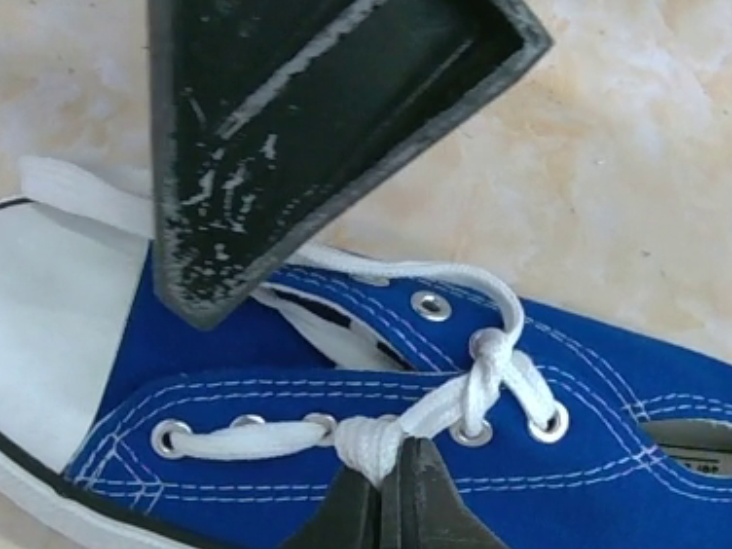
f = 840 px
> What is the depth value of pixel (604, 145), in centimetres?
29.7 cm
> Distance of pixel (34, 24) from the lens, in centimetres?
27.7 cm
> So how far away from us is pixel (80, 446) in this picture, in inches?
7.5 in
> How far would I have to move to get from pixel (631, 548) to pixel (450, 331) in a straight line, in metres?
0.067 m
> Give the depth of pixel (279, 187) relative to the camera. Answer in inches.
5.9 in
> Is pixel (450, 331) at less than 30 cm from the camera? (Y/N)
Y
